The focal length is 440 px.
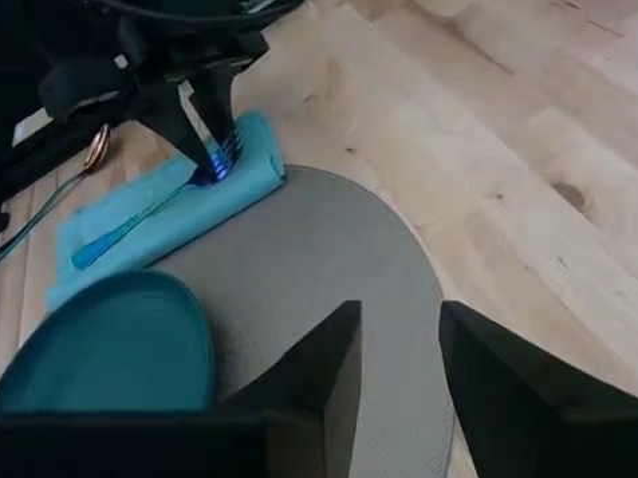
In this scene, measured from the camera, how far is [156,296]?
0.340 m

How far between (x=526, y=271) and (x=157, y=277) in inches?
10.20

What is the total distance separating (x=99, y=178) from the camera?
512 millimetres

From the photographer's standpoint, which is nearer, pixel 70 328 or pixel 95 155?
pixel 70 328

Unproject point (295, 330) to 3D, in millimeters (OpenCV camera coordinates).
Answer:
(-15, 61, 294)

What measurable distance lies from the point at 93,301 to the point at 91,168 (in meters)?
0.227

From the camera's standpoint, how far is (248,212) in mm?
376

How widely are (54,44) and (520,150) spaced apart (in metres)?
0.342

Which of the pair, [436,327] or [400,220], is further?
[400,220]

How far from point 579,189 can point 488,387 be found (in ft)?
0.765

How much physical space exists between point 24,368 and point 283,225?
0.230m

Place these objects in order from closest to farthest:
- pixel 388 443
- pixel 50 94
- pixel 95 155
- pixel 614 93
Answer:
pixel 388 443 < pixel 614 93 < pixel 50 94 < pixel 95 155

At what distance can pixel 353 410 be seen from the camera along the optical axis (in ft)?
0.271

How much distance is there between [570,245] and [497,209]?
50mm

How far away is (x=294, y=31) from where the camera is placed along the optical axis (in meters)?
0.502

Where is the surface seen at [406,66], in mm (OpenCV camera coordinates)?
(80, -156, 387)

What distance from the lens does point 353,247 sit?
0.309 meters

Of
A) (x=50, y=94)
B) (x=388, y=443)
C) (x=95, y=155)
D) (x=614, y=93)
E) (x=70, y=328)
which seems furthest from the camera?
(x=95, y=155)

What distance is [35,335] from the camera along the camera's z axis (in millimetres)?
359

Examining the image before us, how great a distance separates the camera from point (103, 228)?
43.5cm

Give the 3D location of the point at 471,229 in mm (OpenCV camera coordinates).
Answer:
(100, -6, 275)

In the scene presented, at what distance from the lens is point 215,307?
0.336 meters

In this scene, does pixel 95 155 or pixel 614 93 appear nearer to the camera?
pixel 614 93
